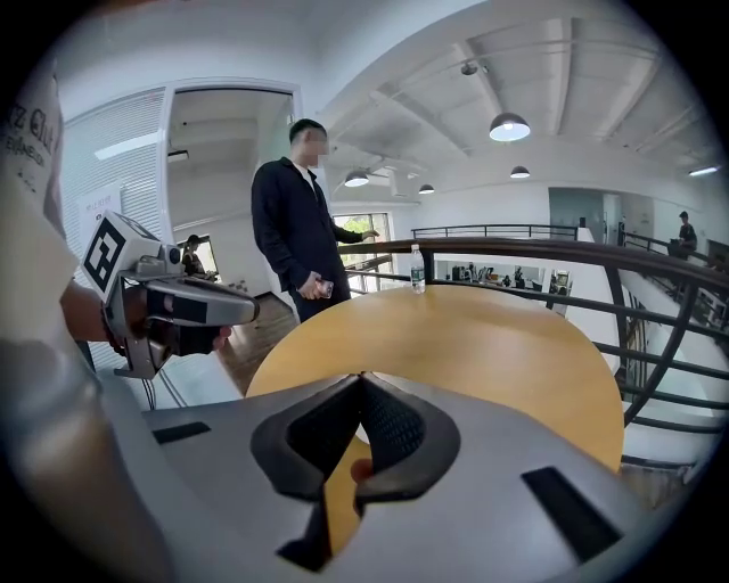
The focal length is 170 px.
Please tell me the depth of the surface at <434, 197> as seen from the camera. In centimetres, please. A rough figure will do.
I'd say 597 cm.

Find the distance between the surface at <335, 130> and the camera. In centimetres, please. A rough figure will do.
Depth: 277 cm.

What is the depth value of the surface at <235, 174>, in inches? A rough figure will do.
It's about 104 in away.

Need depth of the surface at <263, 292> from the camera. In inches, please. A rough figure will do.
About 146 in from the camera.

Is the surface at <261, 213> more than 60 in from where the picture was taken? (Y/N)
N

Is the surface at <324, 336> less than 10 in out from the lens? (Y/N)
N

